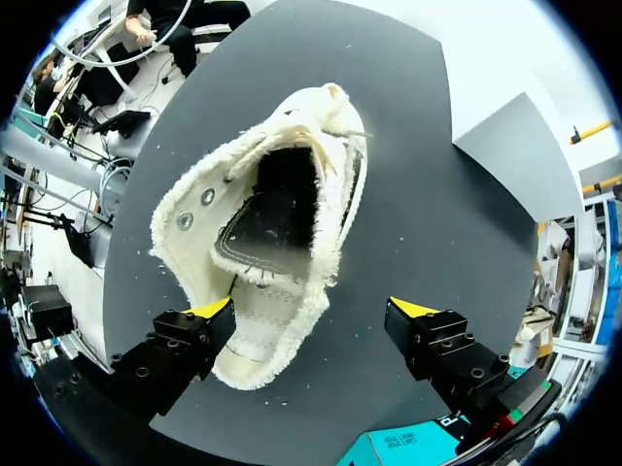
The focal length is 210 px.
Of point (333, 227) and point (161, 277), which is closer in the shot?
point (333, 227)

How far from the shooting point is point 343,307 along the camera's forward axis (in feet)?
0.590

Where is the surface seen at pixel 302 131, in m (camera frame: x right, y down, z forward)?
(-0.005, -0.056, 0.106)

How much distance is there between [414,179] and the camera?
0.200m

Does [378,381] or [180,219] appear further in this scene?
[378,381]

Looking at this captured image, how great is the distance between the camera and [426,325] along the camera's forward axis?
2.75 inches

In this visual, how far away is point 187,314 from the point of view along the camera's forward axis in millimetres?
77

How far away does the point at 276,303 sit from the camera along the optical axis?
164 millimetres

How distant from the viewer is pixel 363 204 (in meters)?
0.191

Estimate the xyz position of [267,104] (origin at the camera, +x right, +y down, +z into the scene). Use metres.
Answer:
(-0.049, -0.140, 0.193)

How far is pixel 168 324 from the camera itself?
0.063m

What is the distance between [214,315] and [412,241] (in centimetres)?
18.6

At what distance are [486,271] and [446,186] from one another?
13.1 cm

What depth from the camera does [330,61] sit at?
20.9 cm

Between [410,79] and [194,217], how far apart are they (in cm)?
32.8

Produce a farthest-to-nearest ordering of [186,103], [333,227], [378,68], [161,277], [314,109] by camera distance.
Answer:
[378,68]
[186,103]
[161,277]
[314,109]
[333,227]

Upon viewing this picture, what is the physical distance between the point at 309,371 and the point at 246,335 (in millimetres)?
74
